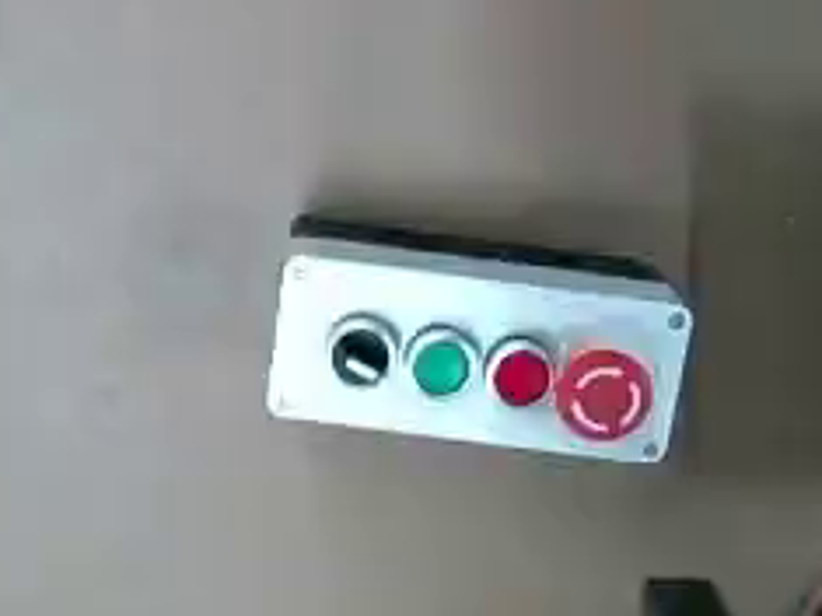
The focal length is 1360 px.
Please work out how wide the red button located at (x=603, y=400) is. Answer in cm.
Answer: 3.8 cm
